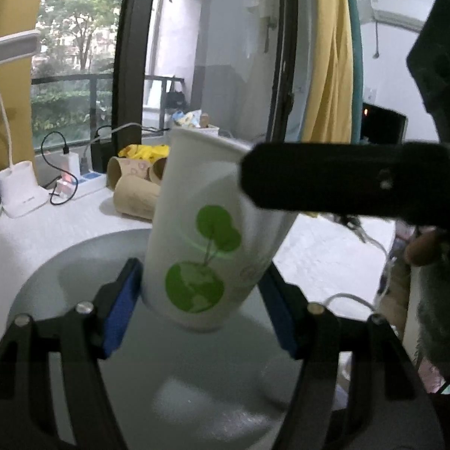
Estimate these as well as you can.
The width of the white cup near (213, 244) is 5 cm.
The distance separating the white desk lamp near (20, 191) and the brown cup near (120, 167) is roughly 22 cm.
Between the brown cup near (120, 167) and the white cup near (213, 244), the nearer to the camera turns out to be the white cup.
